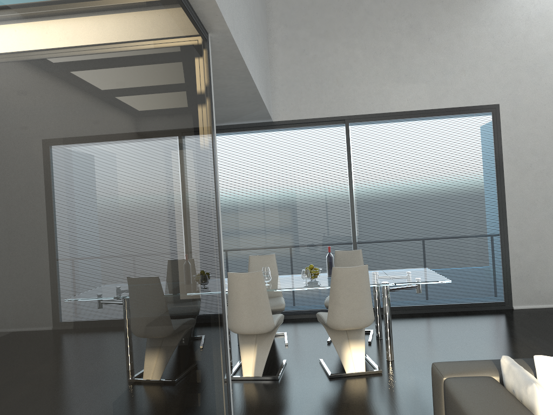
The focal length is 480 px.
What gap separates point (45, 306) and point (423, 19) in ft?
21.1

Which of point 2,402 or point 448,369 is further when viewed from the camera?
point 448,369

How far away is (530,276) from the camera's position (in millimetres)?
6270

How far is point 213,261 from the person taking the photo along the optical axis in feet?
9.73

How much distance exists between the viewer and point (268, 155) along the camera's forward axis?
6.55 meters

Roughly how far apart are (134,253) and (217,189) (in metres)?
1.56

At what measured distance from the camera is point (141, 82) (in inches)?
74.1

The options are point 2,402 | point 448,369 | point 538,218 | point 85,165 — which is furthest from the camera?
point 538,218

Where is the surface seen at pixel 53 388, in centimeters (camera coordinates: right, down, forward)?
(-53, 43, 114)

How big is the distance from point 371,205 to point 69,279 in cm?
550

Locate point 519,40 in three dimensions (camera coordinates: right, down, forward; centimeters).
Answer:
(319, -220, 629)

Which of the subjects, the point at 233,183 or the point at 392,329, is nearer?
the point at 392,329

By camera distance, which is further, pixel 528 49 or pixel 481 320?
pixel 528 49

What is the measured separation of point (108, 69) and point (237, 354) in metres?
3.99

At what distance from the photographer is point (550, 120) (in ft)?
20.5

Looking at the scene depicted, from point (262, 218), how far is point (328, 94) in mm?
1899

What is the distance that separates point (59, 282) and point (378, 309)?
4.48 metres

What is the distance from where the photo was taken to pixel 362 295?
4159 millimetres

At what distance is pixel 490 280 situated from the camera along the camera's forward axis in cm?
631

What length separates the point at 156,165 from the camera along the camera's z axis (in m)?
2.01

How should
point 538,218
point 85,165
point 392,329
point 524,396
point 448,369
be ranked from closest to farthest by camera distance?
point 85,165 → point 524,396 → point 448,369 → point 392,329 → point 538,218

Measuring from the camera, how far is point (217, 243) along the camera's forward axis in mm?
3125

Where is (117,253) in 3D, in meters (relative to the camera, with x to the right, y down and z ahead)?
(-0.52, 0.15, 1.56)
